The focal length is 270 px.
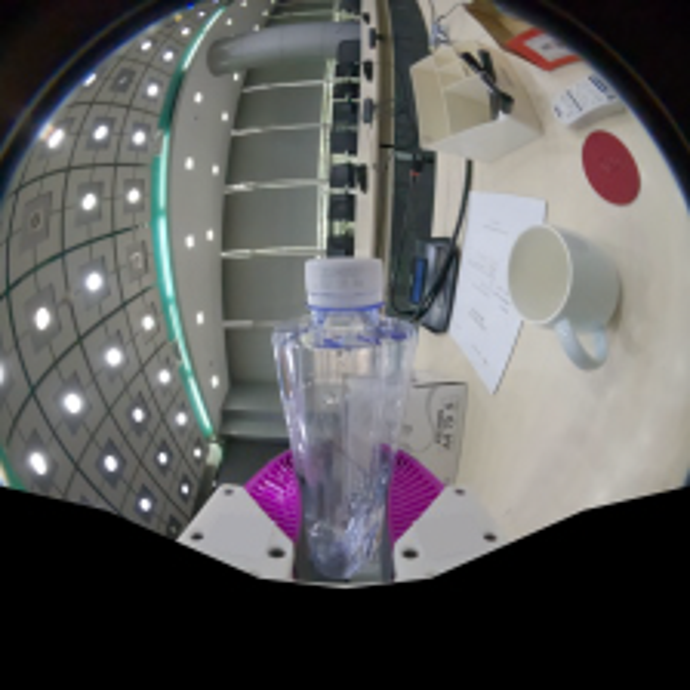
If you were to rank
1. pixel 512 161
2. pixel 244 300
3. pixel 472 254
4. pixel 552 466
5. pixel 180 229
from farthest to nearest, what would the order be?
1. pixel 244 300
2. pixel 180 229
3. pixel 472 254
4. pixel 512 161
5. pixel 552 466

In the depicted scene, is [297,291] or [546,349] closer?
[546,349]

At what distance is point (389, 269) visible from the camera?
167.7 centimetres

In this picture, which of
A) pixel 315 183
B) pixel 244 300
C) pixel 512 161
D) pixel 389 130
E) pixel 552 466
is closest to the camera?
pixel 552 466

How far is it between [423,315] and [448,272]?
0.405ft

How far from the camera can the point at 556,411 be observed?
0.231 metres

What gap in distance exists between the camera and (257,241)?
468.4 cm

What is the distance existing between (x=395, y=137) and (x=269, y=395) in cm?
475.3

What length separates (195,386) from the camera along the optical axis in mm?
3736

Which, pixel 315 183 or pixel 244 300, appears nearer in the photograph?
pixel 315 183

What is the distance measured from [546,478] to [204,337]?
465.1 centimetres

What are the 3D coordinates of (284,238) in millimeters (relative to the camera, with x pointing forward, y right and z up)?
(4717, -1162, 1975)

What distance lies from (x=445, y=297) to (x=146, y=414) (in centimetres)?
311.8

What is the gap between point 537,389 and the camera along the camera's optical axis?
270 mm

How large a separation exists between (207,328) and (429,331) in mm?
4450

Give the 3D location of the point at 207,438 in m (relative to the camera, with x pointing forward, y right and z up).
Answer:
(3.977, -2.384, -1.639)

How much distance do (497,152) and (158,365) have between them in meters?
3.494

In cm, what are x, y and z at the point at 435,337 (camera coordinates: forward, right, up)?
(61.7, 21.2, 1.5)

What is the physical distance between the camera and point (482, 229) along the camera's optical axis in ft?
1.248

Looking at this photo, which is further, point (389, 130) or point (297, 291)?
point (297, 291)

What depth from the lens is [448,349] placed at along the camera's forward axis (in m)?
0.546

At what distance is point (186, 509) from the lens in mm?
2688

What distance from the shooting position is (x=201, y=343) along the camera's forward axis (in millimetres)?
3955
